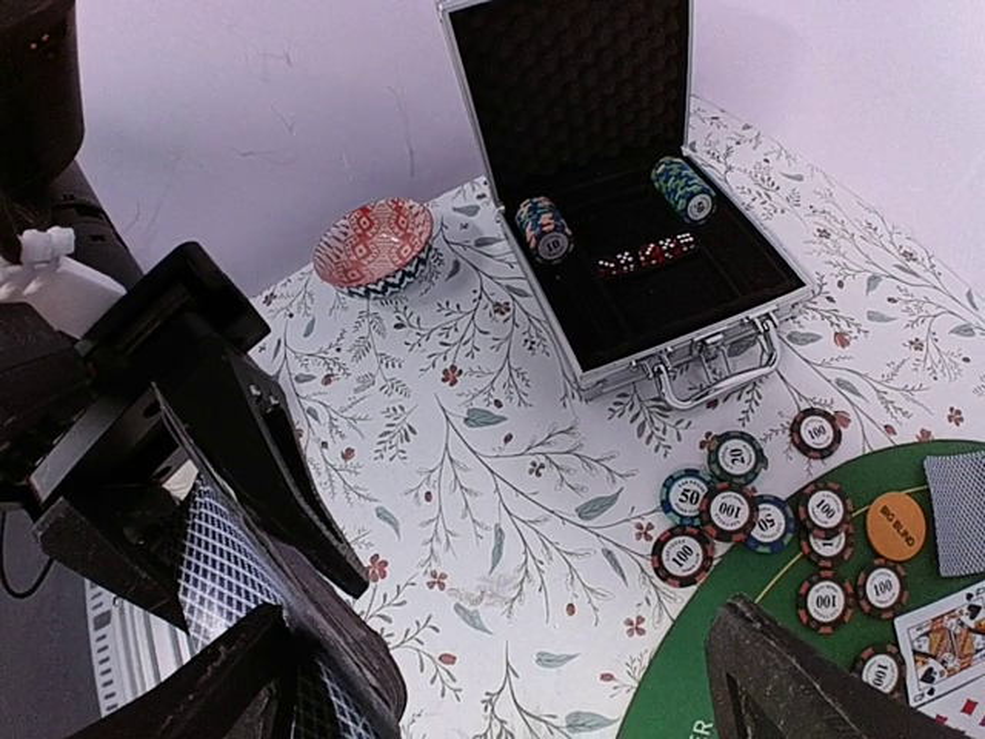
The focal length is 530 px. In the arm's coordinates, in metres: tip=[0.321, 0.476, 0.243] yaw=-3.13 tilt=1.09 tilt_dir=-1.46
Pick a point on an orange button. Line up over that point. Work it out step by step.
Orange button: at (894, 519)
Going straight down, the gripper lands at: (578, 677)
Offset right in the picture ≈ 0.225 m
Offset up in the picture ≈ 0.060 m
Picture right, in the arm's axes = (cos(yaw), sin(yaw)) = (cos(-3.13), sin(-3.13)) = (-1.000, -0.012)
Picture up, in the arm's axes = (-sin(yaw), cos(yaw)) = (0.012, -1.000)
Move = offset right × picture right + offset up × picture up = 0.225 × (-1.000, -0.012) + 0.060 × (0.012, -1.000) = (-0.224, -0.063) m
New position = tip + move = (0.321, 0.476) + (-0.224, -0.063) = (0.097, 0.413) m
Length of the move = √((-0.224)² + (-0.063)²) = 0.233 m
Lined up before the move (within 0.02 m)? 0.233 ≥ 0.02, so no
